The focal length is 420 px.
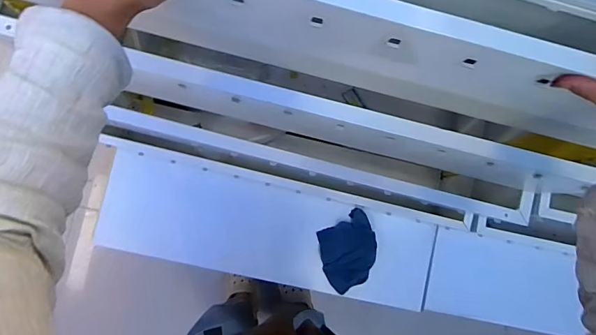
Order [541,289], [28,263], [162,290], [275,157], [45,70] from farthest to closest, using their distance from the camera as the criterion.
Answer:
[162,290], [541,289], [275,157], [45,70], [28,263]

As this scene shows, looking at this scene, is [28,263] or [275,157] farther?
[275,157]

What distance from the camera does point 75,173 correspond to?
0.35 m

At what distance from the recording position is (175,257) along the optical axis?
1.14m

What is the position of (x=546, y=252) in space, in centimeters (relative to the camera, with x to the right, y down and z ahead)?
(55.9, 19.1, 94.5)

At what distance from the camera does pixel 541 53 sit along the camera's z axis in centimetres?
35.5

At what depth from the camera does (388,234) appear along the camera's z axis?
3.839 feet

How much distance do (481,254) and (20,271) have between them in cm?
102.3

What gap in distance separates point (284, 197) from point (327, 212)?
0.404ft

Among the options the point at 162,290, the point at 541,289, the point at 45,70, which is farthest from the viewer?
the point at 162,290

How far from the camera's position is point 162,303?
1.24 meters

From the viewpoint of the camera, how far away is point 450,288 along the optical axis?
111.0 centimetres

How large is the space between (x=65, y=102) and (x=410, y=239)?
1.00 meters

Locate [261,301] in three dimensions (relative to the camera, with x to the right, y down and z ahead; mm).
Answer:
(-117, 428, 1342)

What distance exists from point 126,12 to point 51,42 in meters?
0.06

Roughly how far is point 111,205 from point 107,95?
0.79 m

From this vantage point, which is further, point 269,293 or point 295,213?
point 269,293

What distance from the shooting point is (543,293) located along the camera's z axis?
96.4 centimetres

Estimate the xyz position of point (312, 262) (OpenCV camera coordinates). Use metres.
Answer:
(0.038, 0.254, 1.117)

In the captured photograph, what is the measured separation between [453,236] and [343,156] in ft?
1.17

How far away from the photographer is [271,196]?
1146 millimetres

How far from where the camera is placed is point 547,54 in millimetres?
354

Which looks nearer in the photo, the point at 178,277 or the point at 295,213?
the point at 295,213
